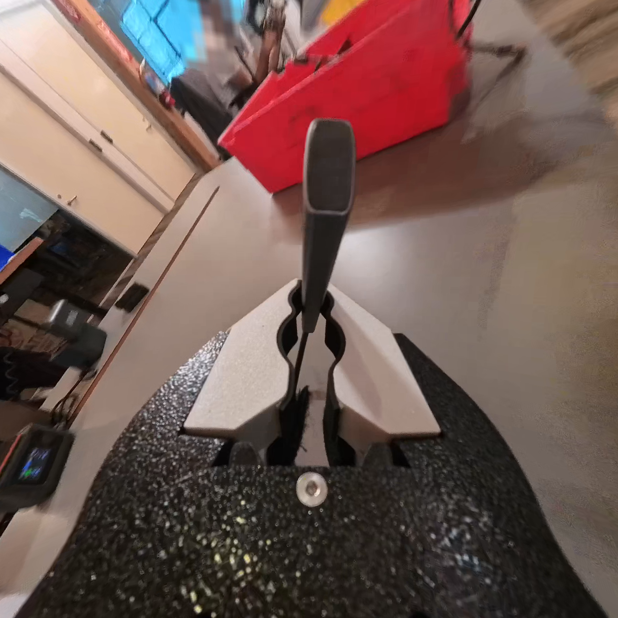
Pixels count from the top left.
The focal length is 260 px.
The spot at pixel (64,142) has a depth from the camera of 3236mm.
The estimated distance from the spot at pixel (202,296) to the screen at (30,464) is 258mm.
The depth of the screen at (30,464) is 284mm.
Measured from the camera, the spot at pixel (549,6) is 1619mm away.
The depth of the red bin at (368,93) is 266mm.
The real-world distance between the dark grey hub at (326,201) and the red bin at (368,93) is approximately 301mm.
